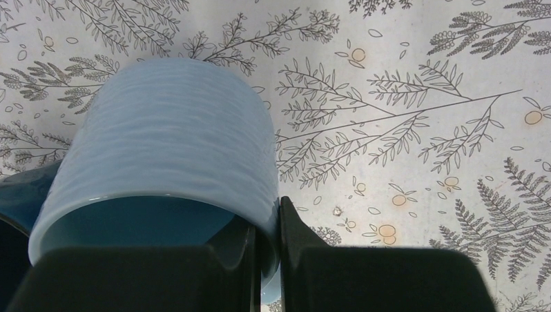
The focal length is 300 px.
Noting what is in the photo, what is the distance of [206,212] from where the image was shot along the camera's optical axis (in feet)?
0.50

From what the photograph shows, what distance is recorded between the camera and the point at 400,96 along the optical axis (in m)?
0.18

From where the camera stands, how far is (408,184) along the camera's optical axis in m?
0.19

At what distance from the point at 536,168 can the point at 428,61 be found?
9.6 centimetres

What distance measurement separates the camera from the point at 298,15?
0.17 m

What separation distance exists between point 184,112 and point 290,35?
0.309 feet

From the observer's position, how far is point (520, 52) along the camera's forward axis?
0.16m

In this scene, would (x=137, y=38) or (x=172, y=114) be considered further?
(x=137, y=38)

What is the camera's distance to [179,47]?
183mm

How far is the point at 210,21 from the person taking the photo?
0.579 ft

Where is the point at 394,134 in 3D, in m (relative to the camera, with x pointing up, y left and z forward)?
(0.013, -0.073, 0.183)

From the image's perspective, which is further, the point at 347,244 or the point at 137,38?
the point at 347,244

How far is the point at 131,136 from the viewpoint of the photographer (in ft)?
0.33

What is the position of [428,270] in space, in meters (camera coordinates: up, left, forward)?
(-0.013, -0.017, 0.033)

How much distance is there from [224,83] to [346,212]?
0.406ft

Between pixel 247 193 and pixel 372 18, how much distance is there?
128mm

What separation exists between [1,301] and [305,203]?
19.1cm

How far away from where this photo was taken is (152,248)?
0.114 ft

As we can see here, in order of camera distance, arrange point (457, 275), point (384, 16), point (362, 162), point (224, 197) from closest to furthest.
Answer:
1. point (457, 275)
2. point (224, 197)
3. point (384, 16)
4. point (362, 162)

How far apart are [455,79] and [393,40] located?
42 mm

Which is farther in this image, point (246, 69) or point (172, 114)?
point (246, 69)

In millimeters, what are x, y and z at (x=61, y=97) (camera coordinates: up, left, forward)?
(40, 147, 203)

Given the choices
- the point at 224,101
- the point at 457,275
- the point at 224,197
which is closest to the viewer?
the point at 457,275
